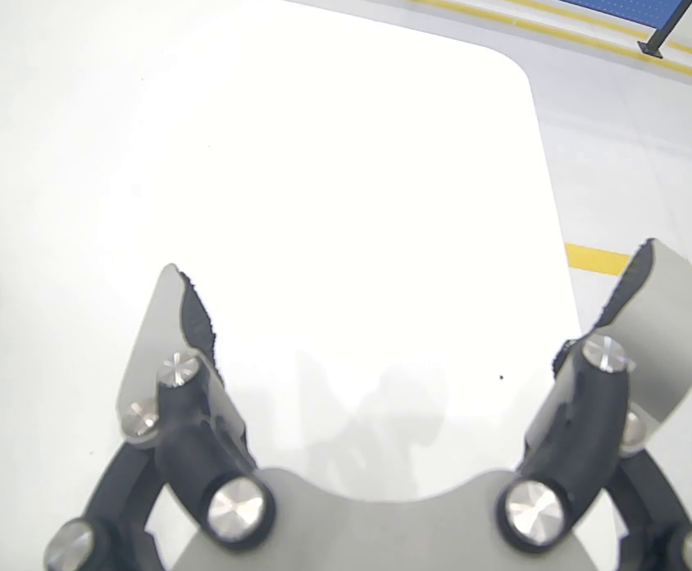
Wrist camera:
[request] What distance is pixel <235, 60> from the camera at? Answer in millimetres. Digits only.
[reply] 338
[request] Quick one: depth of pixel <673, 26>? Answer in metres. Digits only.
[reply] 1.832
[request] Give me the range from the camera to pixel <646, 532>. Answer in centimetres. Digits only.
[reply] 7.0
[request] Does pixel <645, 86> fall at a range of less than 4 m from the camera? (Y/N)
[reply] Y
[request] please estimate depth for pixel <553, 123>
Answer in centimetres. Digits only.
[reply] 153.5
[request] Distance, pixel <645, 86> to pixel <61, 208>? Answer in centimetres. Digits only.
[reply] 248.4
